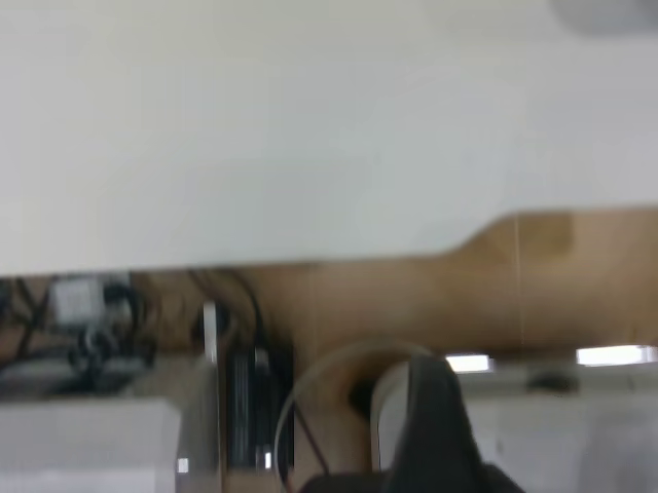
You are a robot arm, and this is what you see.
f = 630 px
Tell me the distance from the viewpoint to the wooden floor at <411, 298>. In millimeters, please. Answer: approx. 1253 mm
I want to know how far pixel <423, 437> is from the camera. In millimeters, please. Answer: approx. 94 mm
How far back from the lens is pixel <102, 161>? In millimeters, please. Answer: approx. 406 mm
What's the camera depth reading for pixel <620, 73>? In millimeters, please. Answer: approx. 425 mm
